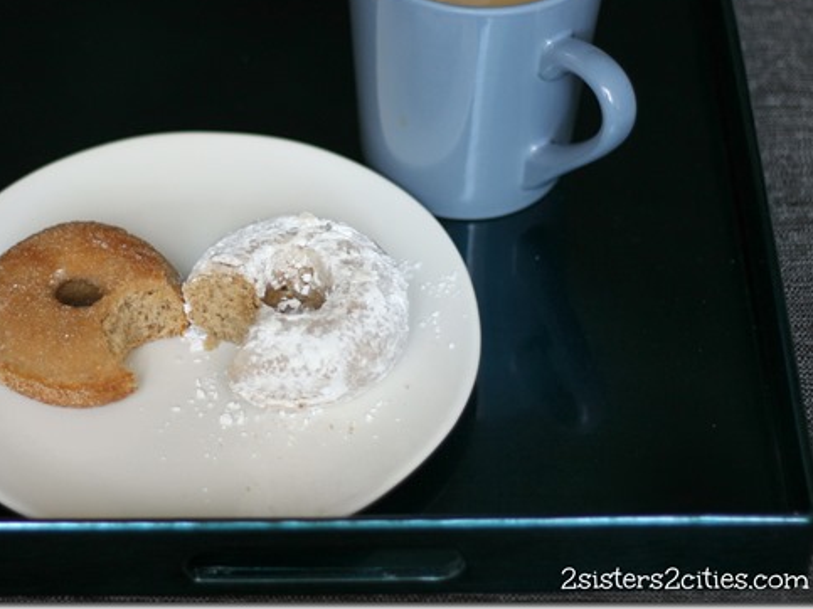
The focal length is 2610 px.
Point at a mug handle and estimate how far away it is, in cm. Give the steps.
Position in the image: (608, 105)
Edges: (542, 185), (601, 51)
Size in pixels = √((601 - 542)² + (185 - 51)²) = 146 px
True size ≈ 5.3 cm
Depth = focal length × true size / size in pixels = 2610 × 5.3 / 146 = 94.7 cm
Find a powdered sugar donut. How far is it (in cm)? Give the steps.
Position in the image: (300, 310)
Edges: (185, 283), (406, 333)
Size in pixels = √((406 - 185)² + (333 - 283)²) = 227 px
True size ≈ 7.9 cm
Depth = focal length × true size / size in pixels = 2610 × 7.9 / 227 = 90.8 cm
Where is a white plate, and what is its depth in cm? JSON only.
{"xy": [185, 381], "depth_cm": 91.5}
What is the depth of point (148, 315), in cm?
92.7
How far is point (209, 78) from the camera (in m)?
1.05
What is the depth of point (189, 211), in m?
0.98
